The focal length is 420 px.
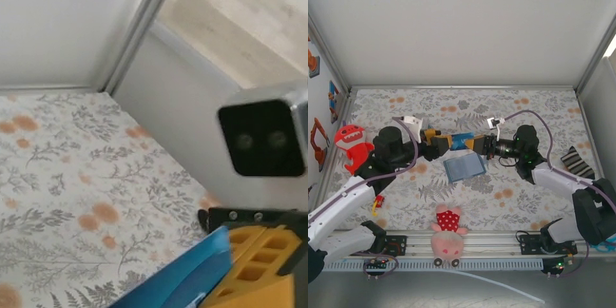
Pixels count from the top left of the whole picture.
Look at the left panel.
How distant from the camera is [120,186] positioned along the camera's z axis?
25.67 inches

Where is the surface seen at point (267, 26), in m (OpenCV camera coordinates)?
(0.202, -0.226, 0.783)

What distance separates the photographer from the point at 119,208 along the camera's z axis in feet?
2.00

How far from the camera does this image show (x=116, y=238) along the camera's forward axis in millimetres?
551

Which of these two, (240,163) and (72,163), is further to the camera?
(72,163)

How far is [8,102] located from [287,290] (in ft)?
2.00

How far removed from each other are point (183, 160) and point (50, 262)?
49.8cm

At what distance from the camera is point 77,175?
0.62 metres

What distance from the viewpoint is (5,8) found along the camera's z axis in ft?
2.17

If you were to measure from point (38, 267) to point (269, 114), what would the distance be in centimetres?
34.0

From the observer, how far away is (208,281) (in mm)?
159

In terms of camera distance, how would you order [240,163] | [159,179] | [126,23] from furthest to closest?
[126,23] > [159,179] > [240,163]

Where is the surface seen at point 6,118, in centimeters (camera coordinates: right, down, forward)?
(-22.9, -5.5, 63.8)

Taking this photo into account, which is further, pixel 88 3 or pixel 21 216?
pixel 88 3

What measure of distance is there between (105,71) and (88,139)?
0.26m

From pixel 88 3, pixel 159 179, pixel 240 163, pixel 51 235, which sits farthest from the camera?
pixel 88 3

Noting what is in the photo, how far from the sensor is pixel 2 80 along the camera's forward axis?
754 mm

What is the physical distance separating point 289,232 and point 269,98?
62 millimetres

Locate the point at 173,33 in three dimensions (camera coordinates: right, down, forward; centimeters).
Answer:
(3.8, -24.7, 88.4)

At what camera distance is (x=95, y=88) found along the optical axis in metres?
0.92

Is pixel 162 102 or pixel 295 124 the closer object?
pixel 295 124

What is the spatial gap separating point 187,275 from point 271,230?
0.06m

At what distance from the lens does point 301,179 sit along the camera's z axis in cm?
21.9
